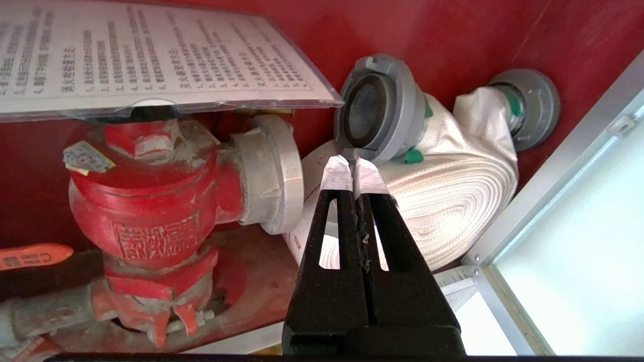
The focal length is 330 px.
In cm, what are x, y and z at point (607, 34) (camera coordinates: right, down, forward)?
(30.5, -16.0, 35.9)

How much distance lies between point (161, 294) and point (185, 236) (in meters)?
0.080

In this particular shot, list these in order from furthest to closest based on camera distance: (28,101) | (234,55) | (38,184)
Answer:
(38,184), (234,55), (28,101)

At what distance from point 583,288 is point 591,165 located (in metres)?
0.138

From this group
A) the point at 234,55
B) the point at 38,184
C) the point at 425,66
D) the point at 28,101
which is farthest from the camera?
the point at 425,66

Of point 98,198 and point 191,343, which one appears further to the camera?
point 191,343

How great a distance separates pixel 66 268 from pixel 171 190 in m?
0.208

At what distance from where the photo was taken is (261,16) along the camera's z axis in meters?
0.265

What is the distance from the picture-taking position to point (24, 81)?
133 millimetres

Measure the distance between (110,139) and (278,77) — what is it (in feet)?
0.369

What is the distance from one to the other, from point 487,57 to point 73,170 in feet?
1.497

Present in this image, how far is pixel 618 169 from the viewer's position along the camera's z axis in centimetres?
32.8

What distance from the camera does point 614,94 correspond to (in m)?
0.314

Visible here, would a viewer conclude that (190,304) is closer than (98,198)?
No

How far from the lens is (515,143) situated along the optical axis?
42.5 cm

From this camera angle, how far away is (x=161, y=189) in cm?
20.8

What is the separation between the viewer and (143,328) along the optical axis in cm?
31.0

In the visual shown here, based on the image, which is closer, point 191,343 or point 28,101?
point 28,101

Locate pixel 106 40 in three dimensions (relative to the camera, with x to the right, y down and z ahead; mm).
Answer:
(-117, -75, 173)

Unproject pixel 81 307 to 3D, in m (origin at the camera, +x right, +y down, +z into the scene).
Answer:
(-0.223, 0.114, 0.297)

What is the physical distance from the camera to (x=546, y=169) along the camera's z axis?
1.230 ft

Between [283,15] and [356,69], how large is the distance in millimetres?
85

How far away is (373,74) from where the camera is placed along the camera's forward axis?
0.304 m
